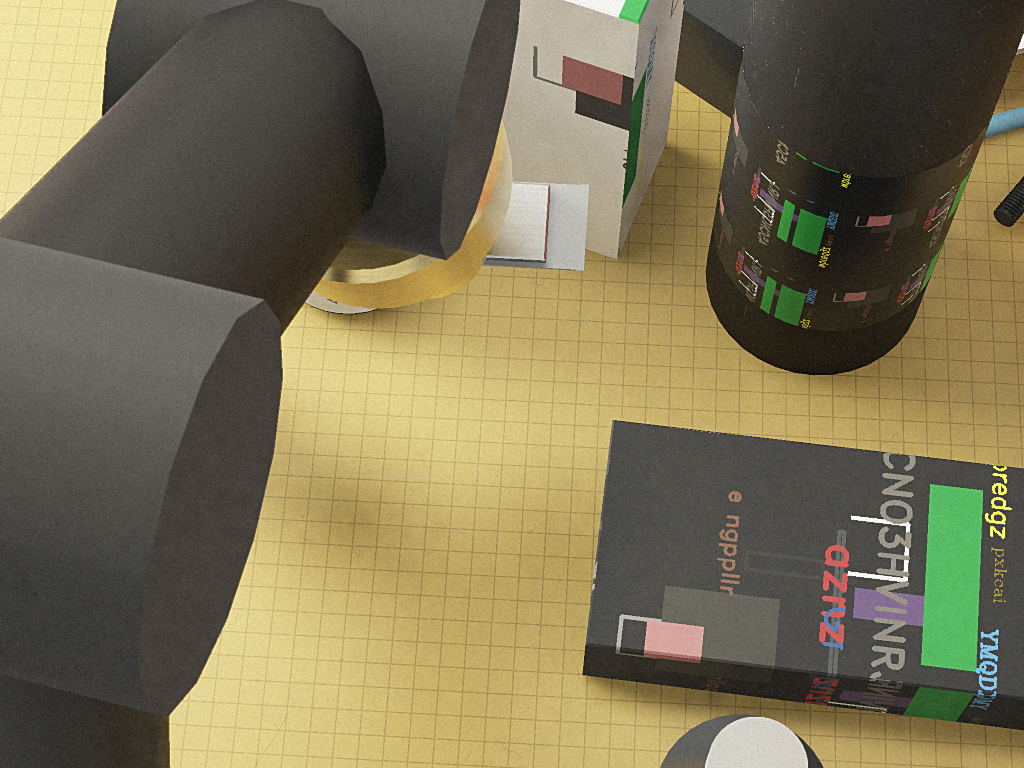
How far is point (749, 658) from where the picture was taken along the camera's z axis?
2.483ft

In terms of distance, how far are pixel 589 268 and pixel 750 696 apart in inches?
7.46

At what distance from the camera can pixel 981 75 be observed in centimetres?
66.2

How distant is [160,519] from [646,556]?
1.556 feet

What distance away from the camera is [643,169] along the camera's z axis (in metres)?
0.850

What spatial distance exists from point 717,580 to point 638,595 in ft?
0.097

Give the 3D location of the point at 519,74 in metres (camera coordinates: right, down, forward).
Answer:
(0.003, -0.113, 0.771)

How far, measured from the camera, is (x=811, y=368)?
0.840 meters

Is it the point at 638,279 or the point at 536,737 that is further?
the point at 638,279

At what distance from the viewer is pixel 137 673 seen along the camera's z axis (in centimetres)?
32.1

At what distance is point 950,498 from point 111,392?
0.519 meters

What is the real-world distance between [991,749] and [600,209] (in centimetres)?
25.4

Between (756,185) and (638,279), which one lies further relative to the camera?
(638,279)

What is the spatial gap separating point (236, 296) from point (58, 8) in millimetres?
616

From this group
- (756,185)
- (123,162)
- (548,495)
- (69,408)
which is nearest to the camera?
(69,408)

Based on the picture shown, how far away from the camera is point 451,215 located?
1.519 feet

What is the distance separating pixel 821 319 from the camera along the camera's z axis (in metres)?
0.801

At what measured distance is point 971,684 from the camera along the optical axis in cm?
75.3

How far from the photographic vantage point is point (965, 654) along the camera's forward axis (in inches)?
29.82

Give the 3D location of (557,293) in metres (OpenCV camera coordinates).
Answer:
(0.019, -0.037, 0.861)

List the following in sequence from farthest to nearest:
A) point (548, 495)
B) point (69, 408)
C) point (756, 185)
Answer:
point (548, 495) > point (756, 185) > point (69, 408)

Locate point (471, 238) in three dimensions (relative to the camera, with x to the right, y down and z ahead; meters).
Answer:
(-0.011, -0.038, 0.552)

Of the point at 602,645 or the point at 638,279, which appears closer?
the point at 602,645
